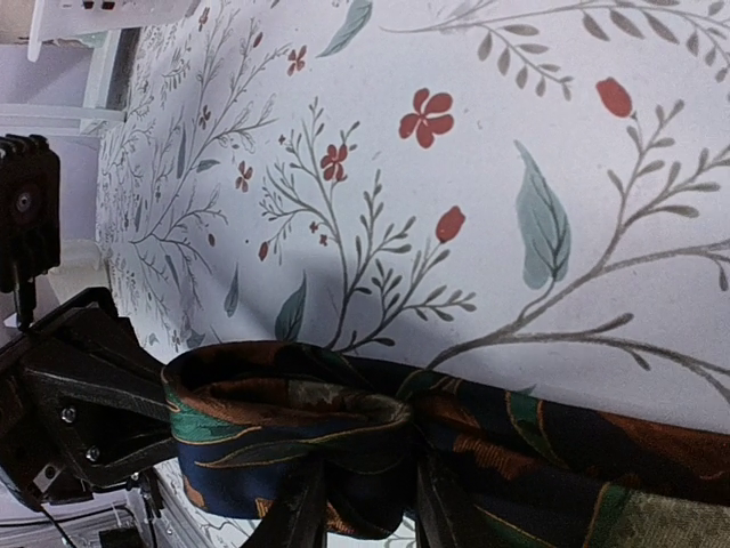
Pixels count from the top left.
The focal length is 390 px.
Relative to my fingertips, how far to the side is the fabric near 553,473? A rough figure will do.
About 0.04 metres right, I think.
